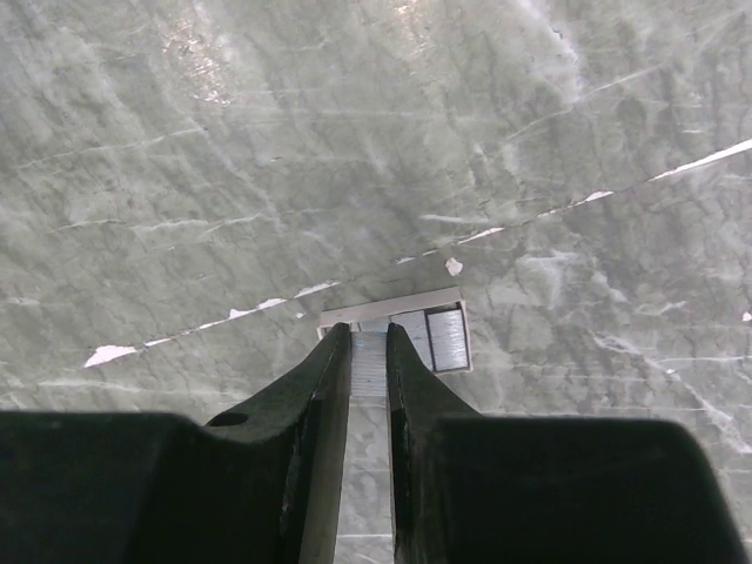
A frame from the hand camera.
A gripper closing on the pale ribbed rectangle at [448, 326] needs an opening of about 0.012 metres.
